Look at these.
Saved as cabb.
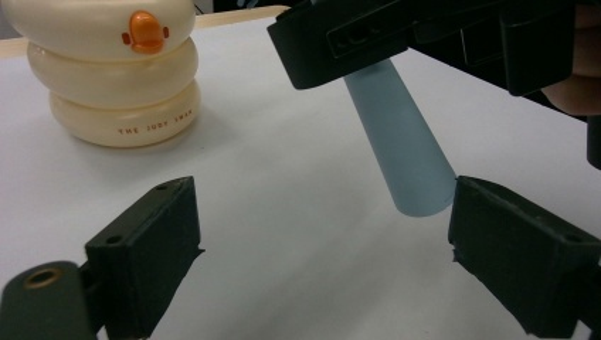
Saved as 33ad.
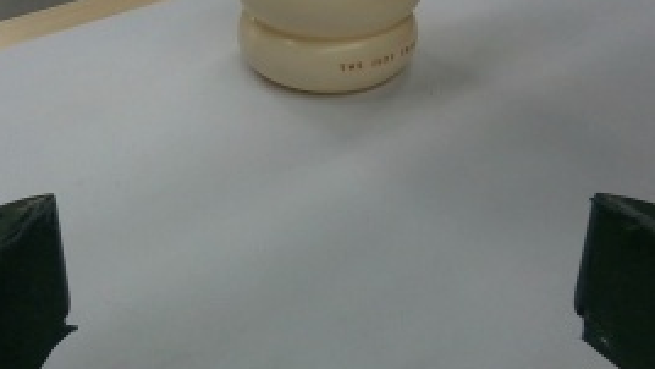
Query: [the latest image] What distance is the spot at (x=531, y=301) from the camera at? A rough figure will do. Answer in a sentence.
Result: Its depth is about 0.20 m.
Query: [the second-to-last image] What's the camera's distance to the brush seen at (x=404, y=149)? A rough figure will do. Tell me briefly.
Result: Roughly 0.12 m from the viewpoint.
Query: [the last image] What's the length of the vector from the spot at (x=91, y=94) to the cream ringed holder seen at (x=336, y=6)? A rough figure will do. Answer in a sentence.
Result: The distance is about 0.15 m.
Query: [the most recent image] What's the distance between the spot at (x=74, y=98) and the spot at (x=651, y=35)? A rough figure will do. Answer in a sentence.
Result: It comes to 0.36 m.
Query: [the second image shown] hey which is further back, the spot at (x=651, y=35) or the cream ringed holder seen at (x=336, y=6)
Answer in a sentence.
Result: The spot at (x=651, y=35) is the more distant one.
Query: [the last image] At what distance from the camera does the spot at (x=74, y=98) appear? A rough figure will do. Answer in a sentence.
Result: The depth is 0.28 m.
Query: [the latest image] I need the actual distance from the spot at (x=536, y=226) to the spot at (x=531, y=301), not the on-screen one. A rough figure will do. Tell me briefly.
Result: Straight line: 0.04 m.
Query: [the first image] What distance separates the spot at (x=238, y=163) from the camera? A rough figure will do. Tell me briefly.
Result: About 0.23 m from the camera.
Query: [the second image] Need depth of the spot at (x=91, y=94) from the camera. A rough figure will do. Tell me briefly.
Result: Estimated at 0.29 m.
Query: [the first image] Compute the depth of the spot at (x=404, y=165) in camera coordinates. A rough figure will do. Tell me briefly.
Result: Roughly 0.13 m from the viewpoint.
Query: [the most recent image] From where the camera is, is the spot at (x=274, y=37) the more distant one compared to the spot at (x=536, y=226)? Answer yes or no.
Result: yes
